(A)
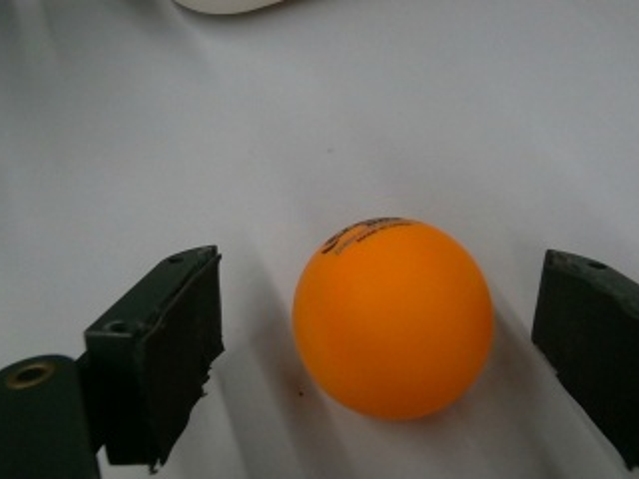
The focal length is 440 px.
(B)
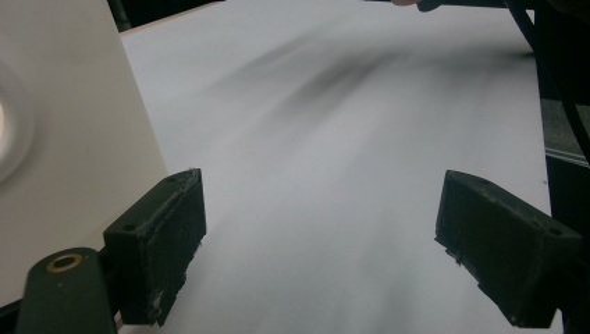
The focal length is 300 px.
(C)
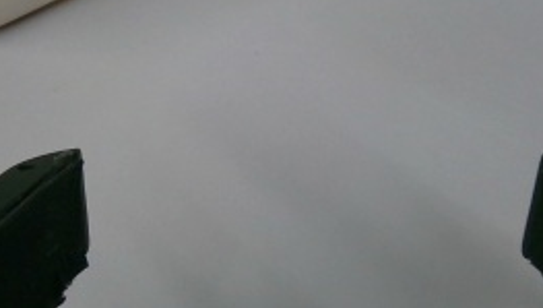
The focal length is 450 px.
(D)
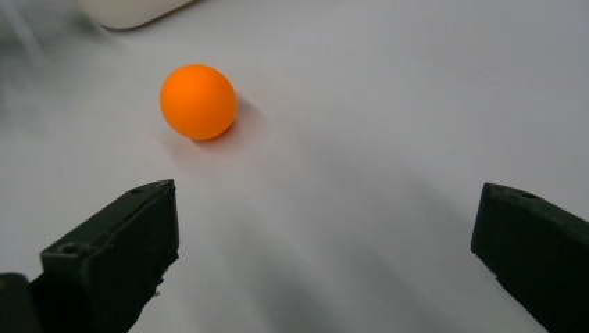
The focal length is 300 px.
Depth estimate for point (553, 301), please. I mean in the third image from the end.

3 in

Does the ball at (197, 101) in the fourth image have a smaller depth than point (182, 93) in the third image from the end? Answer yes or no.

Yes

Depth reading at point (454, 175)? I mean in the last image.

6 in

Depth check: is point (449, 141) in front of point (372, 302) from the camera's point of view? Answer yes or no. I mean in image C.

No

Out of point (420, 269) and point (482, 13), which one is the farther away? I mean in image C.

Point (482, 13)

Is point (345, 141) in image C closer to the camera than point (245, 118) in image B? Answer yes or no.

Yes

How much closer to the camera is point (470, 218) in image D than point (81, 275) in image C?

1 in

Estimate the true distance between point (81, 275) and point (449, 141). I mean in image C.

6 in

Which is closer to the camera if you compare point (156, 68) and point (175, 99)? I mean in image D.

Point (175, 99)

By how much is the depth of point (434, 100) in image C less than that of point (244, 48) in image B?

7 in

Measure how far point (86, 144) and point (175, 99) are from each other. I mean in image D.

3 in

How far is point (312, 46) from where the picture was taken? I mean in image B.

14 in

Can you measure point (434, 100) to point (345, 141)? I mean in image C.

2 in

